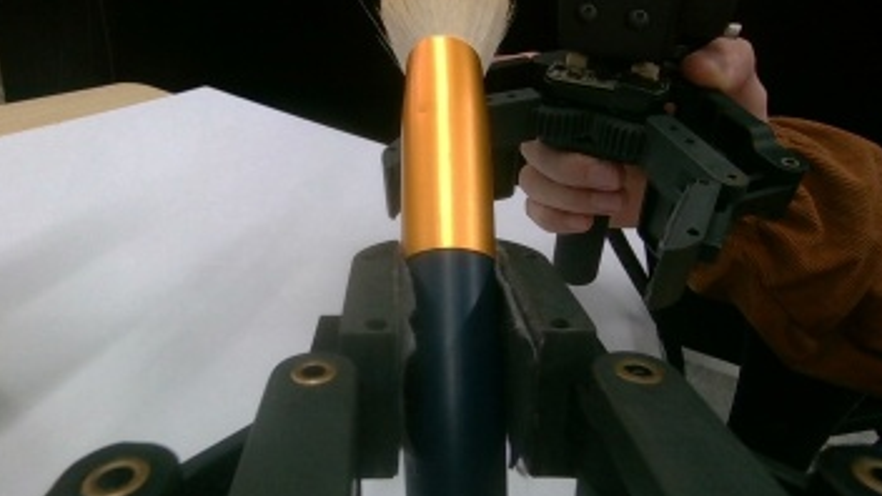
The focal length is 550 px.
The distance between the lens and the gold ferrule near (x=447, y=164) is 88 mm.
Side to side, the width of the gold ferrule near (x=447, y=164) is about 15 mm.
